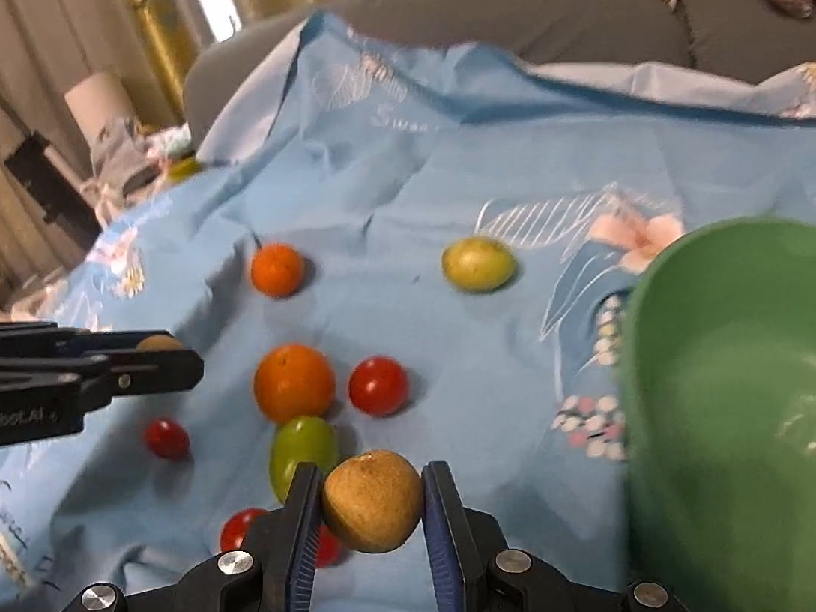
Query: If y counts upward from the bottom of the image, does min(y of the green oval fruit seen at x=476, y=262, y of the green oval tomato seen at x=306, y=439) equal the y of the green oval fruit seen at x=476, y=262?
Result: no
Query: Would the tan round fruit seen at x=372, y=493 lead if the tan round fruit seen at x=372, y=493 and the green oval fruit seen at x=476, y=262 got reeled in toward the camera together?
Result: yes
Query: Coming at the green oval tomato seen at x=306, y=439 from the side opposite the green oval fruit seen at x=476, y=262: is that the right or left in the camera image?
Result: left
